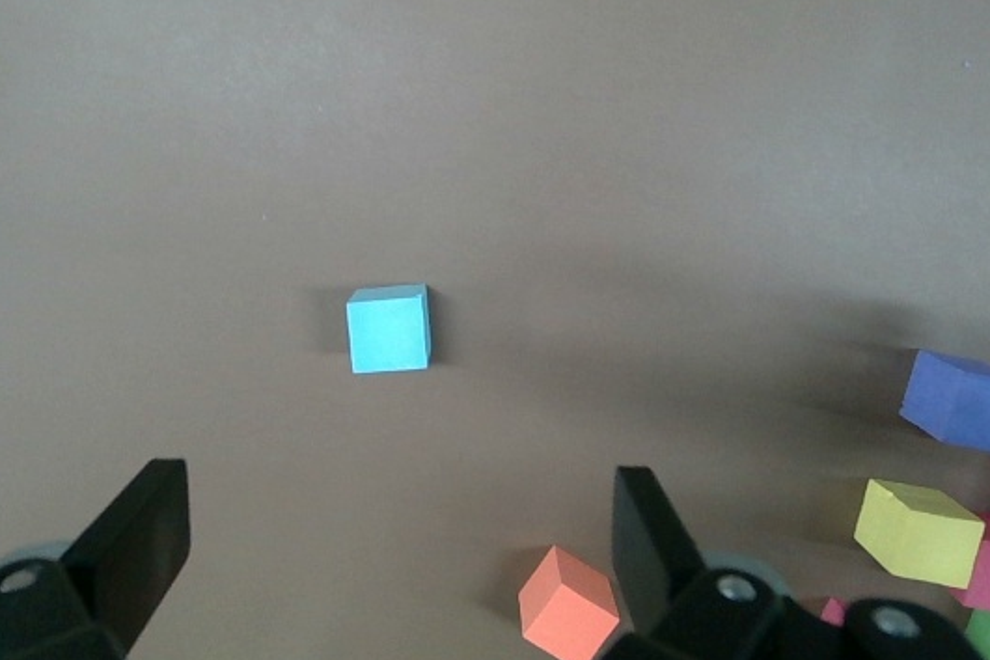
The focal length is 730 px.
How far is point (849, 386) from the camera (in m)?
0.635
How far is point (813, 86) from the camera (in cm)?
60.8
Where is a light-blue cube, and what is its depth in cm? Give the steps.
Pixel: (388, 329)
Opposite edges: (346, 332), (432, 326)
Size in pixels = √((432 - 346)² + (332 - 326)²) = 86 px
Actual size ≈ 6.9 cm
Depth = focal length · actual size / size in pixels = 730 · 6.9 / 86 = 58.6 cm
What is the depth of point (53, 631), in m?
0.094
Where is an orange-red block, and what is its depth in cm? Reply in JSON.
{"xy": [569, 606], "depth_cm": 60.1}
